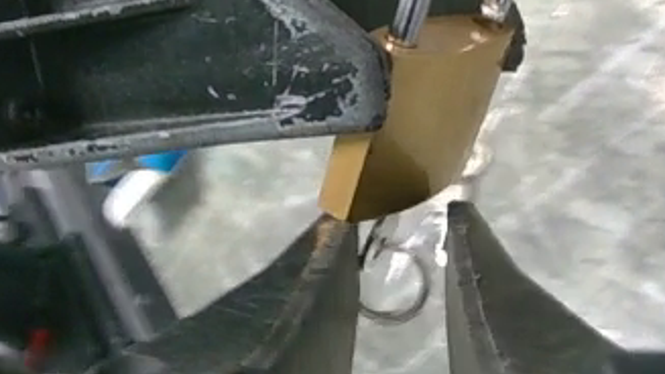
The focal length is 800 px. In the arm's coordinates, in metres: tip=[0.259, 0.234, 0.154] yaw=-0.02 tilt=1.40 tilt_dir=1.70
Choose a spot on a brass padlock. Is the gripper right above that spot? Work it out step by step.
Brass padlock: at (385, 171)
Spot straight below the gripper: (401, 216)
Offset right in the image ~ 0.015 m
Offset up in the image ~ -0.002 m
Image right, in the arm's axes = (cos(yaw), sin(yaw)) = (cos(-0.02), sin(-0.02)) = (1.000, -0.020)
Image up, in the arm's axes = (-sin(yaw), cos(yaw)) = (0.020, 1.000)
Move = offset right * image right + offset up * image up = 0.015 * (1.000, -0.020) + (-0.002) * (0.020, 1.000) = (0.015, -0.002) m
Target = tip + move = (0.259, 0.234) + (0.015, -0.002) = (0.274, 0.232) m
Distance to move = sqrt(0.015**2 + (-0.002)**2) = 0.015 m
Lined up (within 0.02 m)? 0.015 < 0.02, so yes
